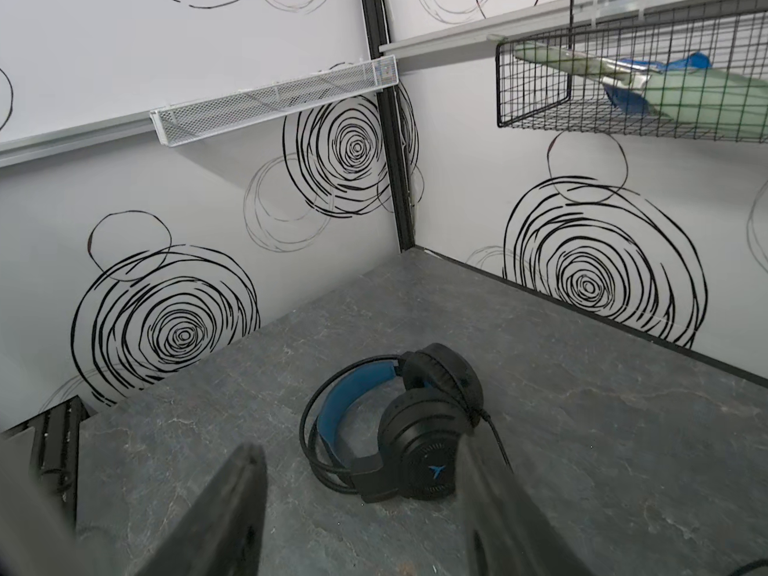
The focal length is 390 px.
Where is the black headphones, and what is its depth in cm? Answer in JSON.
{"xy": [436, 412], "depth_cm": 38.1}
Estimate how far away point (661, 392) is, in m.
0.465
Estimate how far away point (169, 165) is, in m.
0.678
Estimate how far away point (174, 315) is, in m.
0.730
